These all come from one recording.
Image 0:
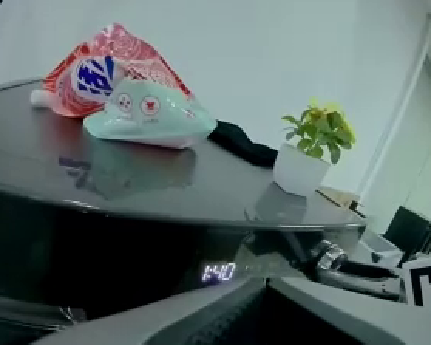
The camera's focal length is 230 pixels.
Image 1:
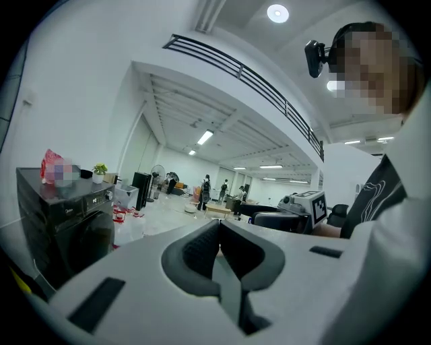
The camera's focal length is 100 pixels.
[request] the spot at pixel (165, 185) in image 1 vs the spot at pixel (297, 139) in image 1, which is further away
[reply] The spot at pixel (165, 185) in image 1.
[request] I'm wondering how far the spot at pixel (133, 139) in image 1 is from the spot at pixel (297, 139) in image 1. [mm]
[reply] Around 4219mm.
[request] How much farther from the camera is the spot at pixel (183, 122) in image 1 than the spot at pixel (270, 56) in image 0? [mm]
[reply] 2027mm.
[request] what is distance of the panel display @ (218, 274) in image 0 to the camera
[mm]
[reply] Around 210mm.
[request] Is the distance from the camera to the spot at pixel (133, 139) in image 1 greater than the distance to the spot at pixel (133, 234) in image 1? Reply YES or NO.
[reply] YES.
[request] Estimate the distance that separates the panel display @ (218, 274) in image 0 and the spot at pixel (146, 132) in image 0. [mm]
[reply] Around 186mm.
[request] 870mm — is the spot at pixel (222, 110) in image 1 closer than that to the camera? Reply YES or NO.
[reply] NO.
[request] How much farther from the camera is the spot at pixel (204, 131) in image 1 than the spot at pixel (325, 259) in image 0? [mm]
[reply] 3045mm.
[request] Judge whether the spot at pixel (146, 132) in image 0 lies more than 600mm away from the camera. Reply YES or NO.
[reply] NO.
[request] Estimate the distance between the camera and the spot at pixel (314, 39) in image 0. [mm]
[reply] Around 991mm.
